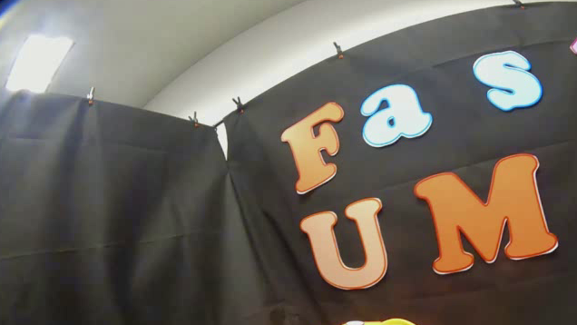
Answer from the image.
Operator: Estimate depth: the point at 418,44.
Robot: I'd say 38.2 in.
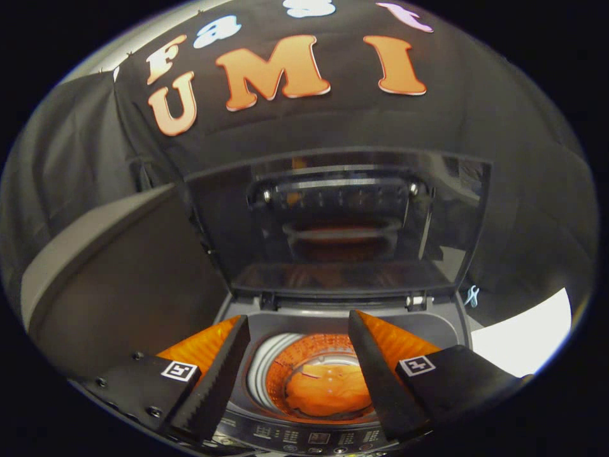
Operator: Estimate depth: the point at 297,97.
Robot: I'd say 21.9 in.
